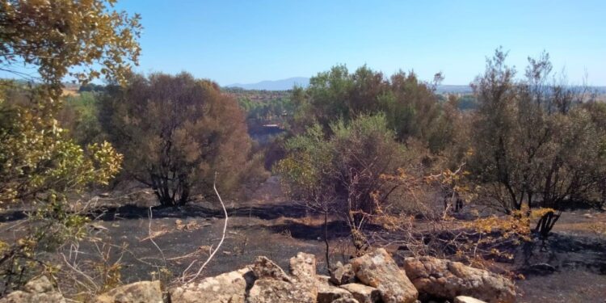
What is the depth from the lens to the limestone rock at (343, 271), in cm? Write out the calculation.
Edge pixels: (330, 274), (354, 274)
Real size parallel to the image plane ≈ 24.3 cm
Size in pixels = 354 - 330 = 24 px
Focal length ≈ 430 px
Depth = focal length * real size / size in pixels = 430 * 24.3 / 24 = 435.4 cm
